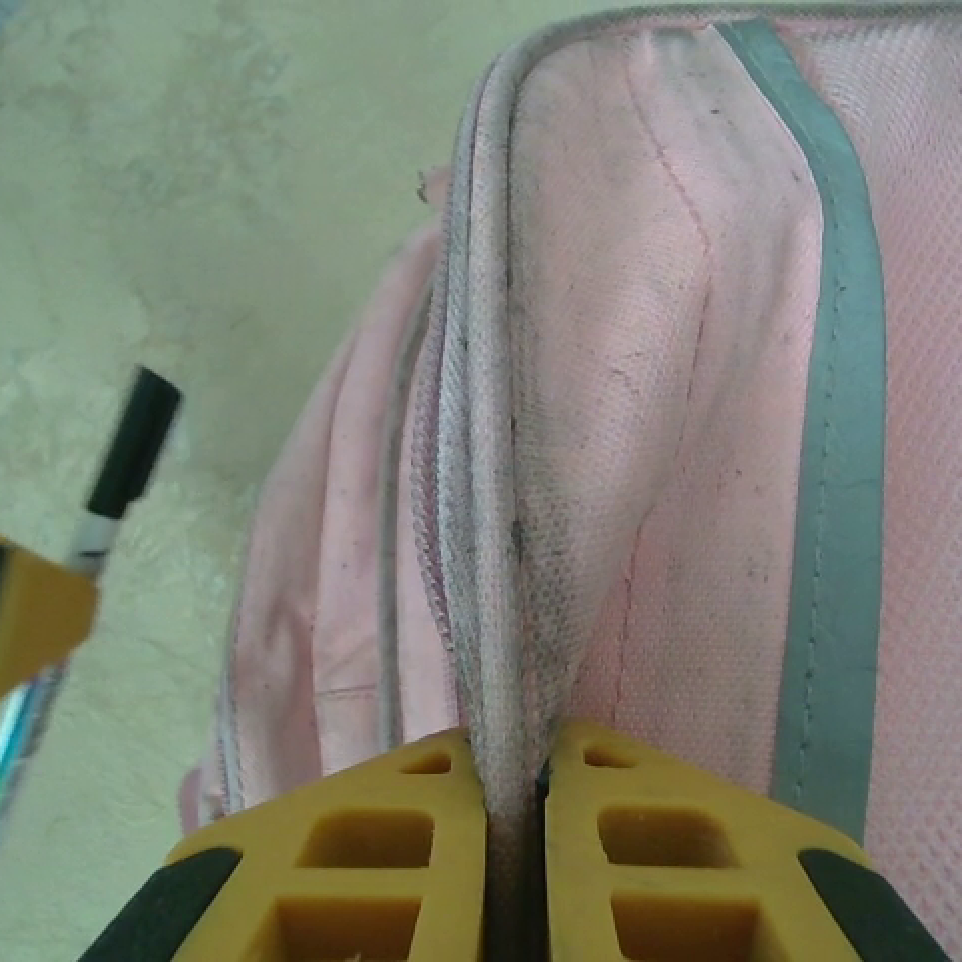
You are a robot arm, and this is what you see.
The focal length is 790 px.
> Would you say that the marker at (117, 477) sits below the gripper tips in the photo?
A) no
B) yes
A
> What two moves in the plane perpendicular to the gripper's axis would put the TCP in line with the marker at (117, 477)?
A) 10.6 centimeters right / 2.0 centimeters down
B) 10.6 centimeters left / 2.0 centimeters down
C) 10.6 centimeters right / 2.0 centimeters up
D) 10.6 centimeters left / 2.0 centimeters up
B
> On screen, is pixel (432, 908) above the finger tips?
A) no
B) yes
A
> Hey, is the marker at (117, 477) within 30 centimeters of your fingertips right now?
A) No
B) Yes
B
